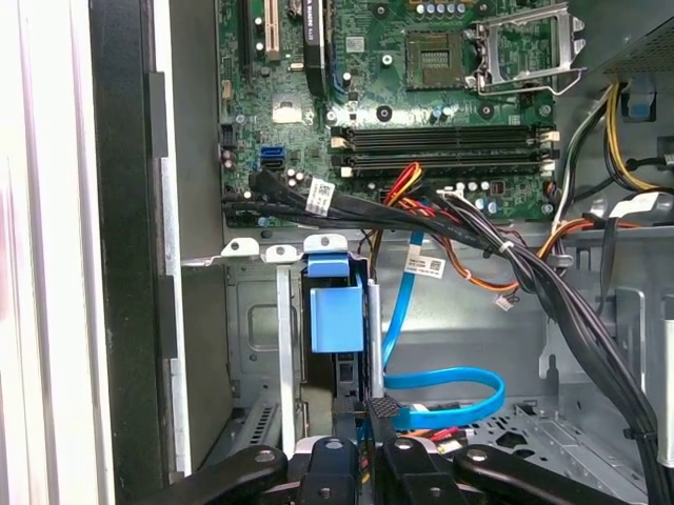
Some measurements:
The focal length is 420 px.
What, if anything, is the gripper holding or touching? Nothing clearly visible in its grip
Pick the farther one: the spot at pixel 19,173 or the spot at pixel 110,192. the spot at pixel 19,173
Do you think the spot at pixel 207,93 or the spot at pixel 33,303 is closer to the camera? the spot at pixel 207,93
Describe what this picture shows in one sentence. A black gripper reaches into an open desktop computer case with a green motherboard at the top, bundles of black and colored cables, a flat blue cable and a bracket with blue plastic parts.
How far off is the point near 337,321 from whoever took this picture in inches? ~6.6 in
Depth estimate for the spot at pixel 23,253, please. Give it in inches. ~12.9 in
